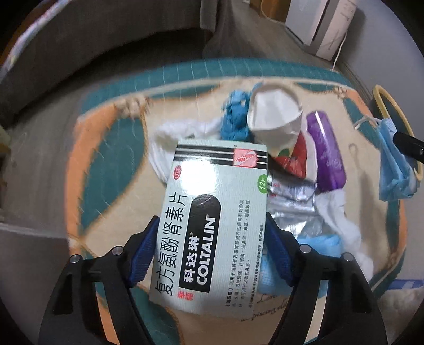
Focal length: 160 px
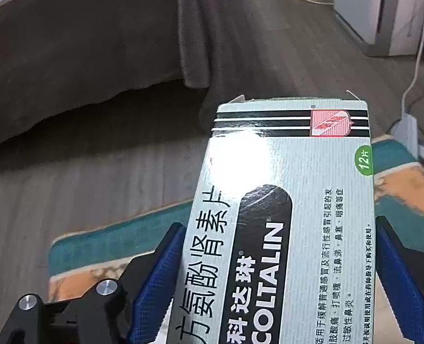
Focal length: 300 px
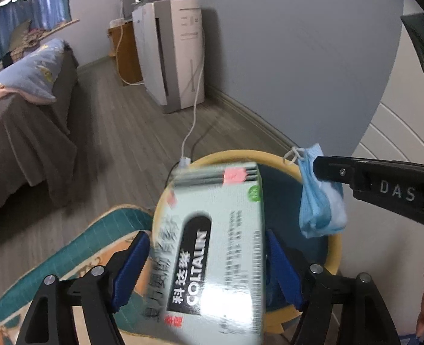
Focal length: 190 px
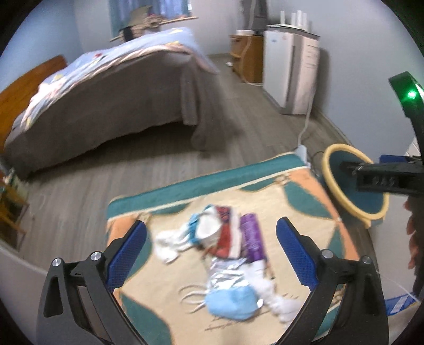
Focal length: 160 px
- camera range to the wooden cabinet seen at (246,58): 118.4 cm
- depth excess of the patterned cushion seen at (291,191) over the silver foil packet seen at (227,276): 9.4 cm
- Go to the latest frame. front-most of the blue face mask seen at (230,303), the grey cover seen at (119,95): the blue face mask
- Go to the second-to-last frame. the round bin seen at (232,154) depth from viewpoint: 29.8 cm
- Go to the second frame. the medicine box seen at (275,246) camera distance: 9.8 cm
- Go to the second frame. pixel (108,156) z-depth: 80.5 cm
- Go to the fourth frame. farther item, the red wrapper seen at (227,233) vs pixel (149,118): pixel (149,118)
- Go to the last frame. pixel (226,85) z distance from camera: 135.5 cm
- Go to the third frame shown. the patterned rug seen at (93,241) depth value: 21.5 cm
